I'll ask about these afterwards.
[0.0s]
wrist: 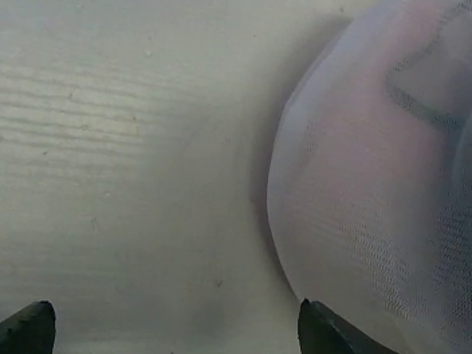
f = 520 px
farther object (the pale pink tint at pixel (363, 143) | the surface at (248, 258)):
The surface at (248, 258).
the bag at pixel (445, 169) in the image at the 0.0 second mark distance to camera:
16 cm.
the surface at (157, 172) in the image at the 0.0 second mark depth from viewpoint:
21 cm.
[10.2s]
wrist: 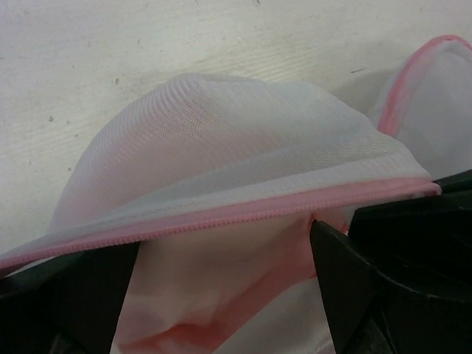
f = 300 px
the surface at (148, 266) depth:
17 cm.
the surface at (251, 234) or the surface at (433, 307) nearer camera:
The surface at (433, 307).
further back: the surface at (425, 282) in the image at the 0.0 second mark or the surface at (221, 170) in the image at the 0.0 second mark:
The surface at (221, 170) in the image at the 0.0 second mark.
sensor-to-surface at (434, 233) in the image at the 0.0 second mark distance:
16 cm.
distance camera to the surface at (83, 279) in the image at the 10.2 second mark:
9 cm.
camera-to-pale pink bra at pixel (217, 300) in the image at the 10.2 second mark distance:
18 cm.
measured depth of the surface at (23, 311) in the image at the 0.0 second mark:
13 cm.
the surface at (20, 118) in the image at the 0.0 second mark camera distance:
18 cm.
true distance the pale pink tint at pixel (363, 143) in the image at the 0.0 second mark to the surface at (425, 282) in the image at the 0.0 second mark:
5 cm.
